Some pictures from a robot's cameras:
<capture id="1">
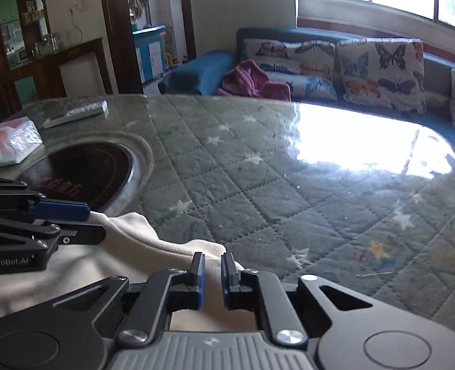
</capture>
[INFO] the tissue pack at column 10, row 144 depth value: 35 centimeters
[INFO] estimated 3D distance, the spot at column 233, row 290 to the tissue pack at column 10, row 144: 47 centimeters
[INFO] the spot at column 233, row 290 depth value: 9 centimeters
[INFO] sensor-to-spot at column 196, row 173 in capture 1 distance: 31 centimeters
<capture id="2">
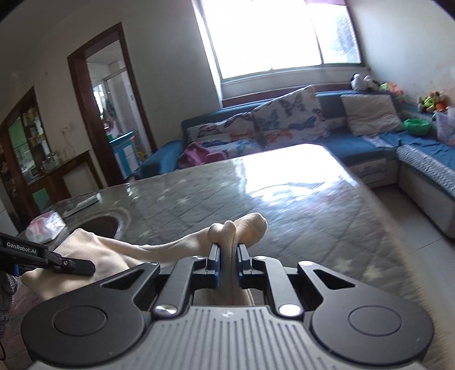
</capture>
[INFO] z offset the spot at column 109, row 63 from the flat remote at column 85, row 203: 260 centimeters
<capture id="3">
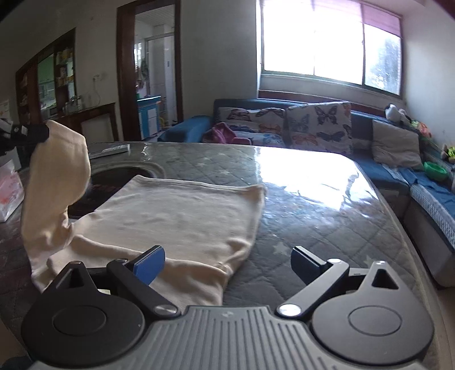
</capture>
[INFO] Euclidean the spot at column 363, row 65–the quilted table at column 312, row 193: 283 centimeters
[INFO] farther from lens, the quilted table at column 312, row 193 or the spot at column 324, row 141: the spot at column 324, row 141
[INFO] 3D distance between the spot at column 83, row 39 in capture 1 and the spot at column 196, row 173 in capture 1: 261 centimeters
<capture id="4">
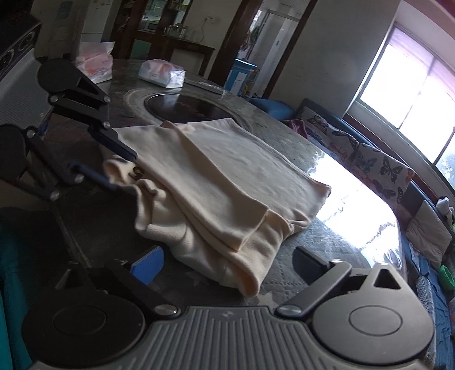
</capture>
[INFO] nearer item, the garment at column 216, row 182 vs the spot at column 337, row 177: the garment at column 216, row 182
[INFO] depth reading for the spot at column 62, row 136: 23 centimeters
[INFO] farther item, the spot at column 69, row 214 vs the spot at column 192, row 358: the spot at column 69, row 214
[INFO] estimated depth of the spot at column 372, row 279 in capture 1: 19 centimeters
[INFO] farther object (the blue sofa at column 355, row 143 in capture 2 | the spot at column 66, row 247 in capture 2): the blue sofa at column 355, row 143 in capture 2
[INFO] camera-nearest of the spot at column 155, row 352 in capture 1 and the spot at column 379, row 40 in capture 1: the spot at column 155, row 352 in capture 1
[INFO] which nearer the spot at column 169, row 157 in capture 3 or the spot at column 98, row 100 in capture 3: the spot at column 169, row 157 in capture 3
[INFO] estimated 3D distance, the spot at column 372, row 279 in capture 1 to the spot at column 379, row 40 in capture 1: 169 centimeters
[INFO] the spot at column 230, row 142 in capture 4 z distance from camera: 38 centimeters
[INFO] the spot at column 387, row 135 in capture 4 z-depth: 191 centimeters
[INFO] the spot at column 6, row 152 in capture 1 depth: 35 centimeters
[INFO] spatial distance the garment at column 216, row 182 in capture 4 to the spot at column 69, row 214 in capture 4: 17 centimeters
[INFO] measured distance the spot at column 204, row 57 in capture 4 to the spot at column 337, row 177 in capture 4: 247 centimeters
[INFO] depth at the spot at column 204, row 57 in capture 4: 221 centimeters
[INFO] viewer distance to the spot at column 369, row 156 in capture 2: 119 centimeters
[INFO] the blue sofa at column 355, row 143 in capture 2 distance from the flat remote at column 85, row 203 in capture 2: 171 centimeters
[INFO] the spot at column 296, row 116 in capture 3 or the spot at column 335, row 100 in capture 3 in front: the spot at column 296, row 116 in capture 3
